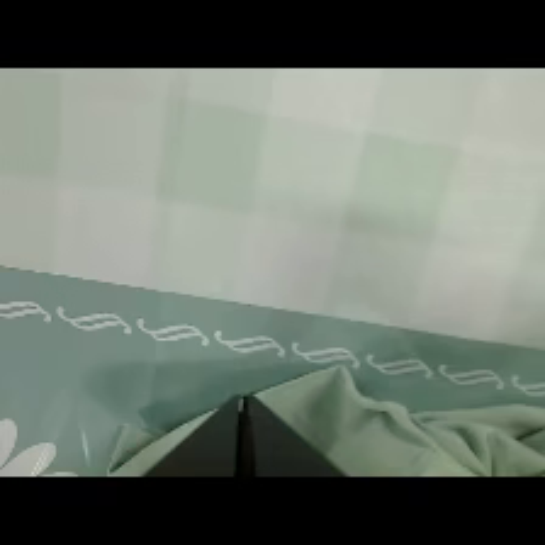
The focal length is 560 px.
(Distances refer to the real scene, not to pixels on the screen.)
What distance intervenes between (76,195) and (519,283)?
21.1cm

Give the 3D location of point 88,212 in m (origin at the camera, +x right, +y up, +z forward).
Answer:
(-0.066, 0.040, 0.249)

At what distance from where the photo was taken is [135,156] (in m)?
0.241

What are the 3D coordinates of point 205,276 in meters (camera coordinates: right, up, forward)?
(-0.015, 0.013, 0.263)

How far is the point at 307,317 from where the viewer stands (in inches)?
10.74

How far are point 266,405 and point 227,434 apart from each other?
134 millimetres

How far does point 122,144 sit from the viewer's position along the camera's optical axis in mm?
239

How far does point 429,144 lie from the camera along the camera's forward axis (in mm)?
243

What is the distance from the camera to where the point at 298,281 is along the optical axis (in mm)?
265

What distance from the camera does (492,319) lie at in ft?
0.902

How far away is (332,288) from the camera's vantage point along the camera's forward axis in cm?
26.7

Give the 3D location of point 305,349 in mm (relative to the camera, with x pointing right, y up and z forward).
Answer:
(34, -23, 278)

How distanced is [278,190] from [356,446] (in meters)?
0.145

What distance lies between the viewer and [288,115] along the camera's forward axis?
236 millimetres

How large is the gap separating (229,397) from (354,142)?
13.8 centimetres

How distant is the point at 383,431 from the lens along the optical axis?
29.9cm

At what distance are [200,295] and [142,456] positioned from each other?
0.298 ft

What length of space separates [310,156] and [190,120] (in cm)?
5.4
